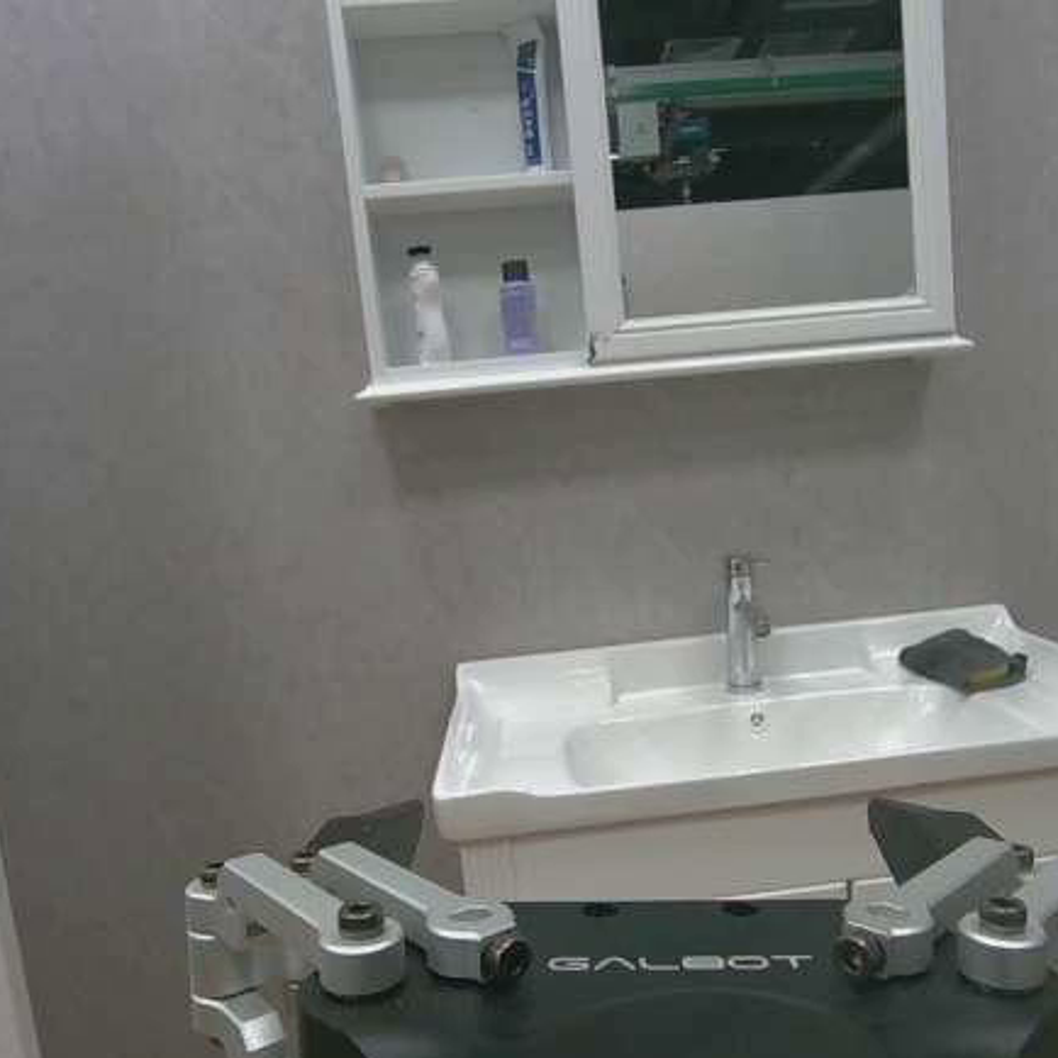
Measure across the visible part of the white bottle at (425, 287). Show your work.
Actual span: about 13.4 cm
Endpoints: (421, 247), (435, 361)
Apparent span = sqrt((435 - 421)^2 + (361 - 247)^2) = 115 px
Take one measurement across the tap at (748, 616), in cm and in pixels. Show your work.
Actual span: about 17.9 cm
Endpoints: (748, 557), (748, 691)
Apparent span = 691 - 557 = 134 px
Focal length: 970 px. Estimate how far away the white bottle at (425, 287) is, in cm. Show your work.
Depth = focal length * actual span / apparent span = 970 * 13.4 / 115 = 113.0 cm
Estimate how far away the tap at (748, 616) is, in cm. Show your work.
Depth = focal length * actual span / apparent span = 970 * 17.9 / 134 = 129.6 cm
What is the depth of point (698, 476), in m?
1.284
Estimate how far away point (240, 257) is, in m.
1.194
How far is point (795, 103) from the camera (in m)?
1.152
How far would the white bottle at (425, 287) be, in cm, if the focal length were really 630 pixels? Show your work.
Depth = focal length * actual span / apparent span = 630 * 13.4 / 115 = 73.4 cm
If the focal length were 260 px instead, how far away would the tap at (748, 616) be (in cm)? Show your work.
Depth = focal length * actual span / apparent span = 260 * 17.9 / 134 = 34.7 cm
